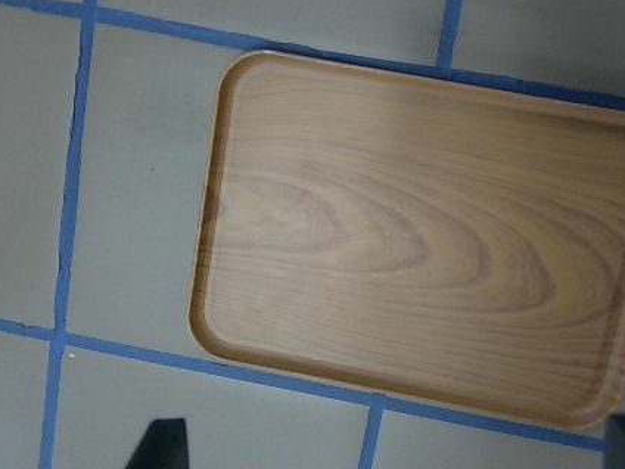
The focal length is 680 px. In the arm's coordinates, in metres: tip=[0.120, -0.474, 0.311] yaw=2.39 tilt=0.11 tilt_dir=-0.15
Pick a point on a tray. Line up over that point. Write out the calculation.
Tray: at (420, 238)
Going straight down, the gripper lands at: (398, 196)
Error right in the image ~ 0.016 m
Error up in the image ~ -0.029 m
Image right, in the arm's axes = (cos(yaw), sin(yaw)) = (cos(2.39), sin(2.39)) = (-0.731, 0.683)
Image up, in the arm's axes = (-sin(yaw), cos(yaw)) = (-0.683, -0.731)
Move = error right * image right + error up * image up = 0.016 * (-0.731, 0.683) + (-0.029) * (-0.683, -0.731) = (0.008, 0.032) m
New position = tip + move = (0.120, -0.474) + (0.008, 0.032) = (0.128, -0.442) m
Distance to move = sqrt(0.008**2 + 0.032**2) = 0.033 m
Already lined up (within 0.02 m)? 0.033 >= 0.02, so no
